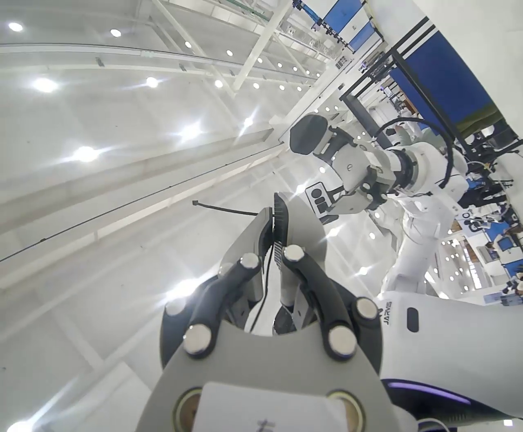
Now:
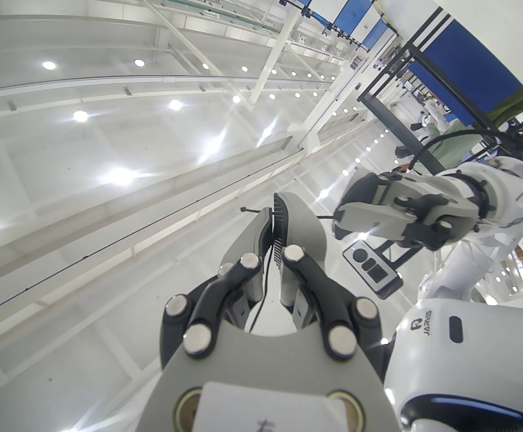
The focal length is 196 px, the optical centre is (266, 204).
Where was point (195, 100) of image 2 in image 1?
[175, 79]
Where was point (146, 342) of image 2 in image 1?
[109, 331]
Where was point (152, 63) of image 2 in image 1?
[129, 35]
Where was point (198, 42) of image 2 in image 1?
[182, 18]
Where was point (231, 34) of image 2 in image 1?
[218, 15]
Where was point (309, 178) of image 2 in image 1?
[287, 172]
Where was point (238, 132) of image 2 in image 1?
[218, 119]
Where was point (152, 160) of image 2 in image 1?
[123, 140]
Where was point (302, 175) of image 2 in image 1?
[280, 168]
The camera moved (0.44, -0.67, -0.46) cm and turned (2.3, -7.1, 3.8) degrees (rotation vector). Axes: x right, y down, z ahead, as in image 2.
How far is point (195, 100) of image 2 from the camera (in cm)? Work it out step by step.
In image 1: (175, 79)
Lens distortion: too large to triangulate
Depth by eye: about 440.1 cm
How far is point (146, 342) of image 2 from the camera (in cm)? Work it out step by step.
In image 1: (109, 331)
Lens distortion: too large to triangulate
Depth by eye: about 312.8 cm
